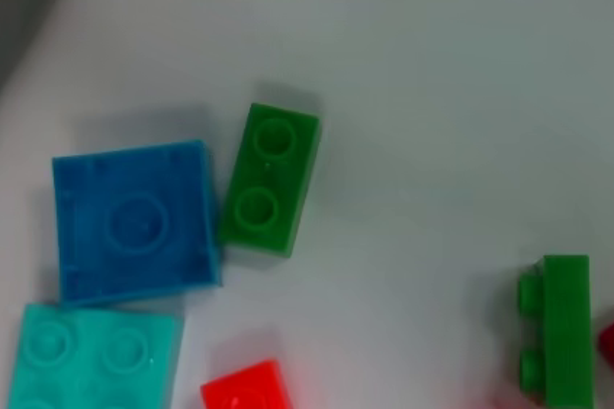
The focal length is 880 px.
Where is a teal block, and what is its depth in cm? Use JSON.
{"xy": [93, 379], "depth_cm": 18.2}
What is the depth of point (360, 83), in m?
0.203
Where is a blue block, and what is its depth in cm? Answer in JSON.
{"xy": [134, 209], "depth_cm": 18.8}
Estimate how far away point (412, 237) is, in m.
0.197
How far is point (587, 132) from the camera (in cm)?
20.2
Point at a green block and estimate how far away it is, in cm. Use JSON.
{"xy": [558, 369], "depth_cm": 17.8}
